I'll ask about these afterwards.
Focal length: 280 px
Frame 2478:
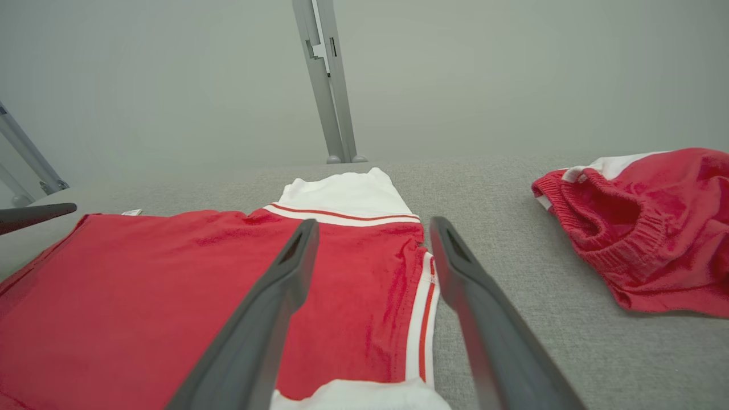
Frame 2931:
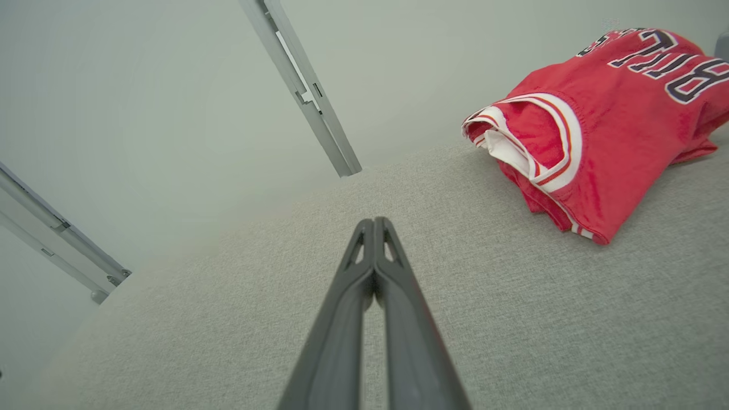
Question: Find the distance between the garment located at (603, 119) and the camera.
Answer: 0.229 m

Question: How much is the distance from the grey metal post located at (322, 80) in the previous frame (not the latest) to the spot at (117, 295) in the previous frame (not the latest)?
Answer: 0.533 m

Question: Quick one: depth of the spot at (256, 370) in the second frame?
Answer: 0.249 m

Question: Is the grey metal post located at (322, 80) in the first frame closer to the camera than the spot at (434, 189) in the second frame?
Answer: no

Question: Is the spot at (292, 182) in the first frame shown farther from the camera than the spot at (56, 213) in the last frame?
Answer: no

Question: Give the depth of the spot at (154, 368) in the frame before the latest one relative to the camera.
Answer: 0.180 m

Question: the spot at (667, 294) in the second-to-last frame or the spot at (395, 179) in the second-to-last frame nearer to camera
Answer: the spot at (667, 294) in the second-to-last frame

